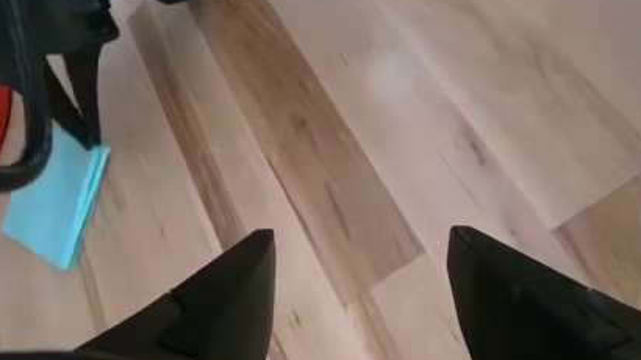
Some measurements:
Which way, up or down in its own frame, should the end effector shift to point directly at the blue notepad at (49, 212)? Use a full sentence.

For pointing at the blue notepad at (49, 212), the required vertical shift in the gripper's own frame is down.

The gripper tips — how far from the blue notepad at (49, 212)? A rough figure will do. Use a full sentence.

Measured at the fingertips, my distance to the blue notepad at (49, 212) is 0.28 meters.

